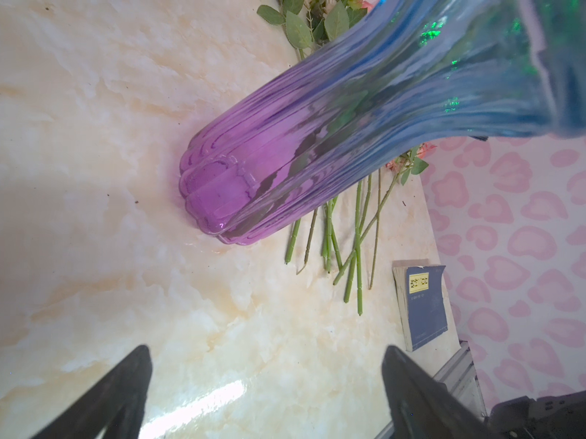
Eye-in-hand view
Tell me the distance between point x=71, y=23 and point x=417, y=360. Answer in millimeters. 606
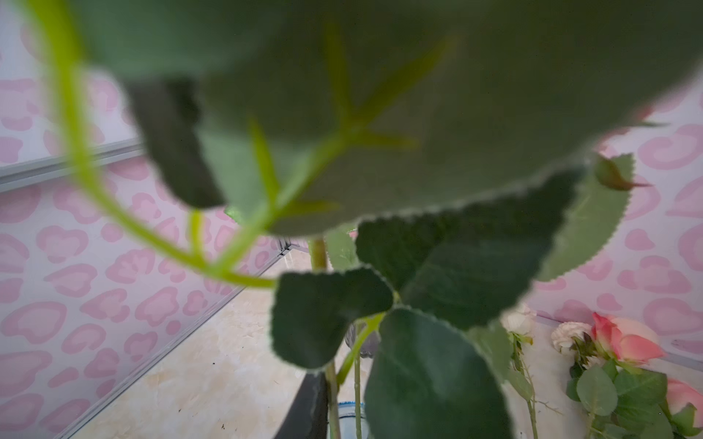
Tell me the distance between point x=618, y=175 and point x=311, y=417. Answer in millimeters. 137
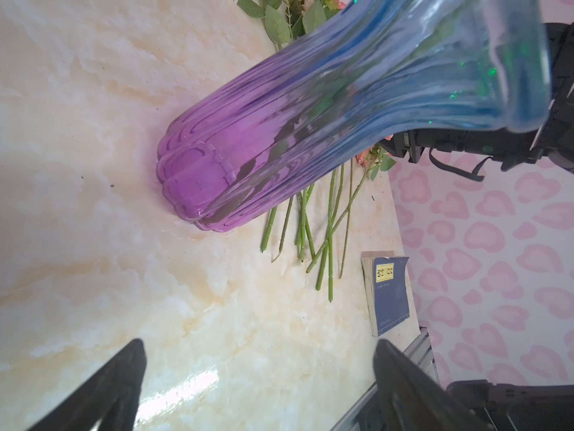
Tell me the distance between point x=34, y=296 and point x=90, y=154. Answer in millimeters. 96
